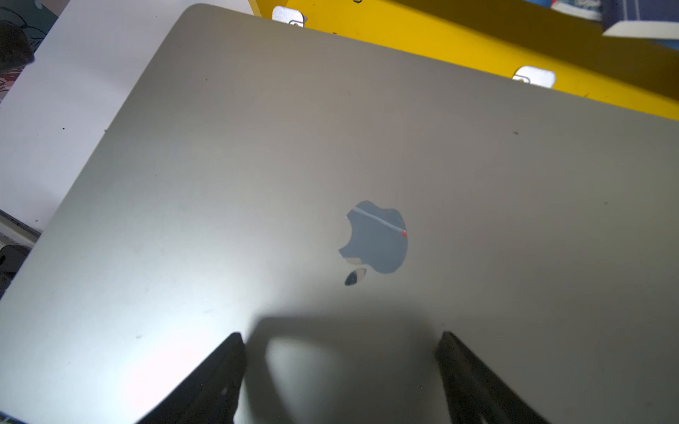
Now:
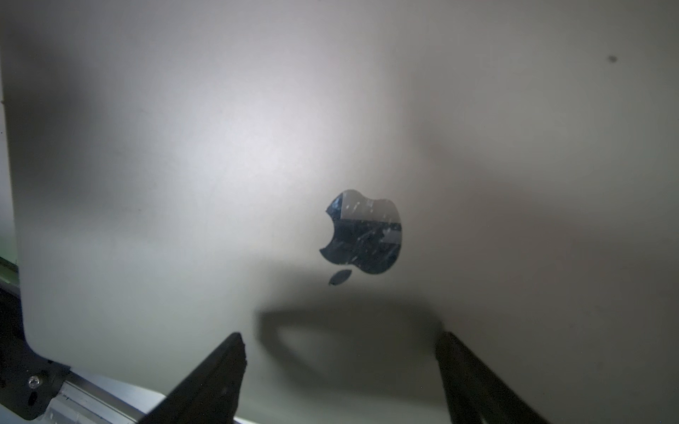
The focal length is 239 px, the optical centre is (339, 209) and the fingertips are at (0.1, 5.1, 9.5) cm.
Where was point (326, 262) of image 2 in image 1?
[344, 262]
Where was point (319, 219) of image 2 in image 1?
[339, 223]
